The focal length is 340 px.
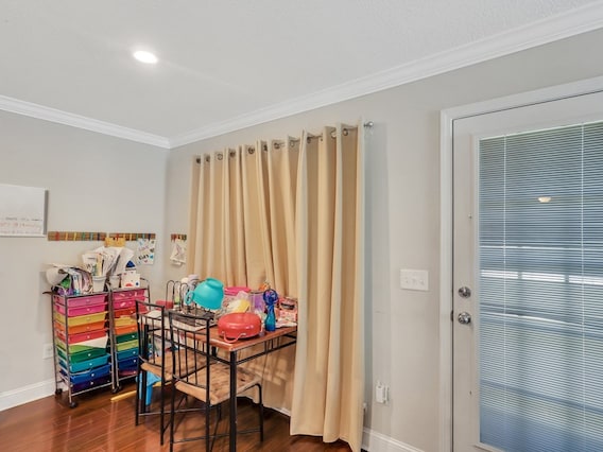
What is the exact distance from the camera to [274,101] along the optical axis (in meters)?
2.65

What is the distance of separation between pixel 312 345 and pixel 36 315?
234 cm

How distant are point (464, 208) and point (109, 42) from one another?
2.13 m

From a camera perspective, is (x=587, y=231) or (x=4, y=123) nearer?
(x=587, y=231)

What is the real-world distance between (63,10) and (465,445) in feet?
9.78

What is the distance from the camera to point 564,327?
1612 millimetres

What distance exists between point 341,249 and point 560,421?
140 centimetres

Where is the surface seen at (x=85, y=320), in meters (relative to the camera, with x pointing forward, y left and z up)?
(2.84, 1.77, -0.78)

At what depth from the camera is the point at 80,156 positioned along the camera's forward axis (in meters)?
3.13

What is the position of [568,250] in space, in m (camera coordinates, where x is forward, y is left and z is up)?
(1.61, -1.26, -0.12)

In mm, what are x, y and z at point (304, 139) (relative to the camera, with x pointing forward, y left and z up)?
(2479, -20, 624)

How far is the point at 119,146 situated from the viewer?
11.1ft

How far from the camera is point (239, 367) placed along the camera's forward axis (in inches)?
107

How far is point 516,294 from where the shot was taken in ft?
5.72

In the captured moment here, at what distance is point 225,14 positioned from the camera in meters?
1.62

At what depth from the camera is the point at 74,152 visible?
3.10 metres

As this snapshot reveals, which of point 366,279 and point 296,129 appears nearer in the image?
point 366,279

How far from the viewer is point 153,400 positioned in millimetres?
2916

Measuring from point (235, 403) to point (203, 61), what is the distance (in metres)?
2.05

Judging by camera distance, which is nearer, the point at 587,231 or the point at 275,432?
the point at 587,231

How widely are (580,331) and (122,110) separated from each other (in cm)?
340

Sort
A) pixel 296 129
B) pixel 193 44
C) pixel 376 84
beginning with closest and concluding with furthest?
pixel 193 44 → pixel 376 84 → pixel 296 129

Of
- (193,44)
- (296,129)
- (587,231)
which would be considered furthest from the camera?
(296,129)
